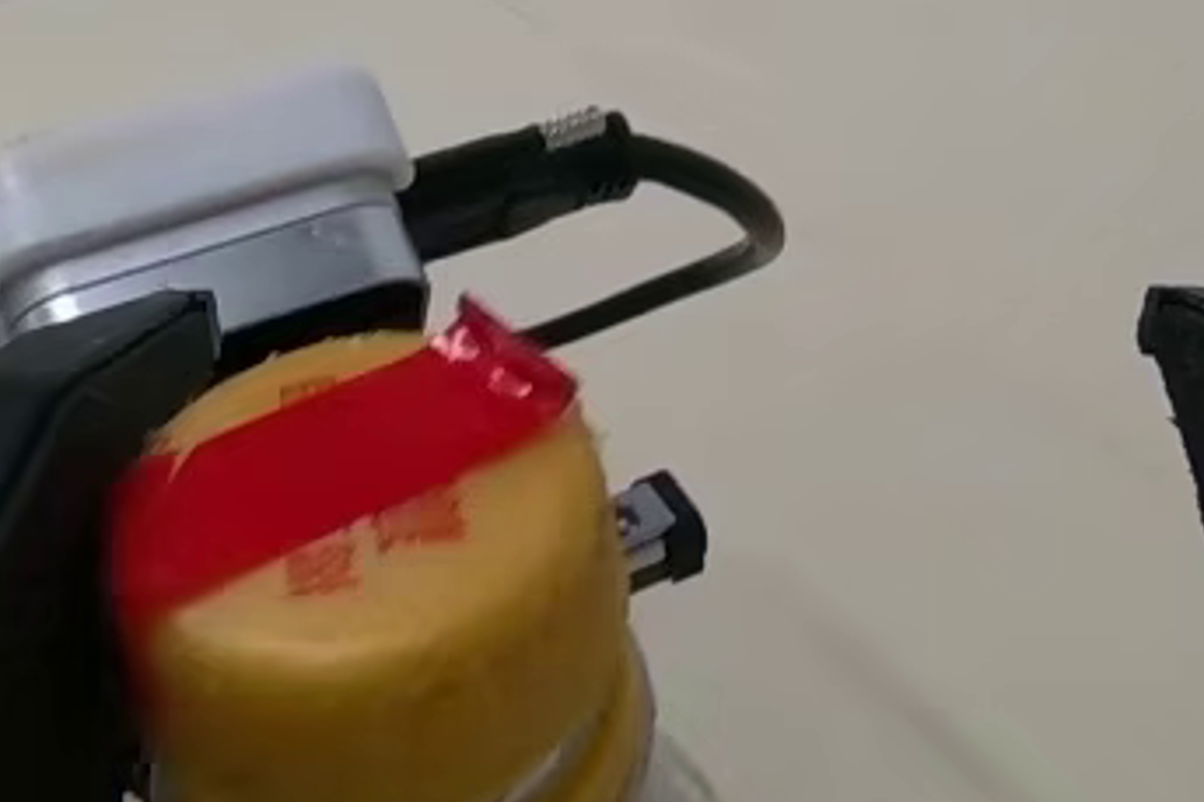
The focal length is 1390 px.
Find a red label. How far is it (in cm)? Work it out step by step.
Pixel: (376, 446)
Edges: (113, 590), (563, 370)
Size in the image = sqrt((563 - 113)^2 + (590 - 370)^2) = 501 px
Real size: about 2.9 cm
Distance from the camera = focal length * real size / size in the image = 1390 * 2.9 / 501 = 8.0 cm
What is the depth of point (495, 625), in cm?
7.1
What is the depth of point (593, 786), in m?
0.078
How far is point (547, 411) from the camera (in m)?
0.083
